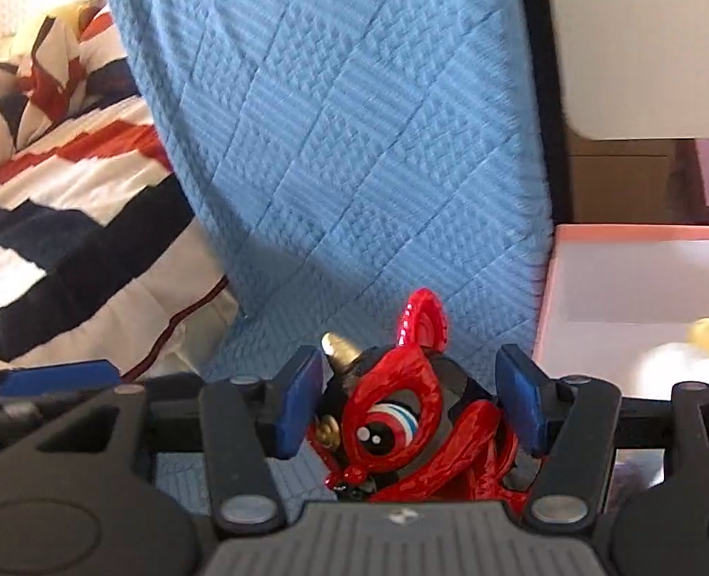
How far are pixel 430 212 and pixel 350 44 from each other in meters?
0.13

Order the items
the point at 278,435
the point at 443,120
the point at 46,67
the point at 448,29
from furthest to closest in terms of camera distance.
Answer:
the point at 46,67 > the point at 443,120 > the point at 448,29 > the point at 278,435

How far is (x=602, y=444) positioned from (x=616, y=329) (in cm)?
39.5

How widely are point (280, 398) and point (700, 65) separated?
0.34m

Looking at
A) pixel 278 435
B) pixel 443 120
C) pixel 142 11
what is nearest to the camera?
pixel 278 435

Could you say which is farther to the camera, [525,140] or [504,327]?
[504,327]

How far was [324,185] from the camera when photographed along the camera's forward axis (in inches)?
16.08

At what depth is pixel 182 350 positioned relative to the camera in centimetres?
53.2

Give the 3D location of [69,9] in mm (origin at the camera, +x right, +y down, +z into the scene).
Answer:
(-771, -695, 1092)

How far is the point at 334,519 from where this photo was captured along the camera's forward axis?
0.06 m

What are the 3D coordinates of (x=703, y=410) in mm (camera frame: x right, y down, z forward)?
(58, 23, 73)

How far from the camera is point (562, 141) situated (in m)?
0.34

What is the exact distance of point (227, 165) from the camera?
0.45 m

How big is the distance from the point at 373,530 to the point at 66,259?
1.701 feet

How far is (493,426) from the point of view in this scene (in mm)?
117

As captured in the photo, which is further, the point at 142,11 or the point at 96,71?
the point at 96,71

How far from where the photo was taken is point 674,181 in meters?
0.87

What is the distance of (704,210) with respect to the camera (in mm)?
802

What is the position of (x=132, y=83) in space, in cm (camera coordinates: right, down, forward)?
(-38.6, -33.5, 79.0)

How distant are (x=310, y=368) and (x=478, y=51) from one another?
22.5 cm

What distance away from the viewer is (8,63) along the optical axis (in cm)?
95.7

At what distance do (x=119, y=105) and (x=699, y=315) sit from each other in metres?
0.85
